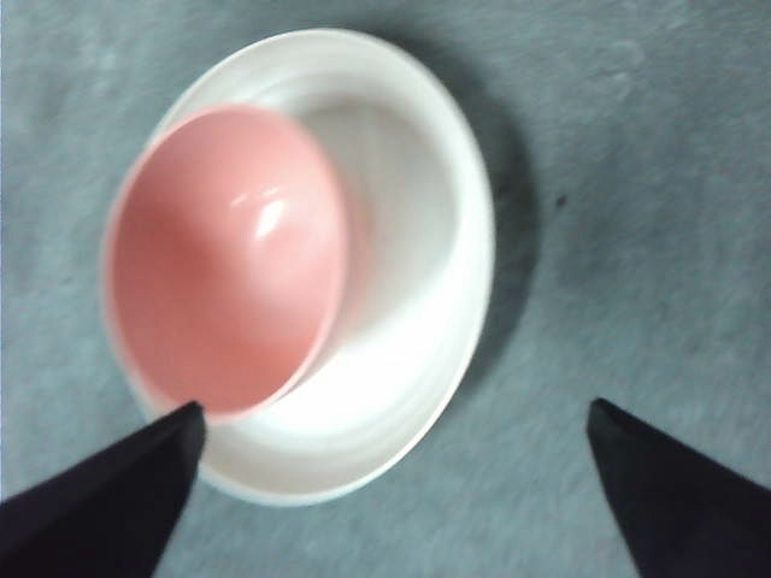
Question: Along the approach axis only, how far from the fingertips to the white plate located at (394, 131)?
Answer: That'd be 14.9 cm.

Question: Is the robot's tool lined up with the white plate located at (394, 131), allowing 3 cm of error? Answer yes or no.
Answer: No.

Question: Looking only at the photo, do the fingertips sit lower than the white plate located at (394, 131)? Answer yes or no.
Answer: Yes.

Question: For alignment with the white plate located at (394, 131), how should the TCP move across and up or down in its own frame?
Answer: Move 0.1 cm to the left and 4.9 cm up.

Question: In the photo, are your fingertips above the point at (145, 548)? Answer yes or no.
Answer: Yes.

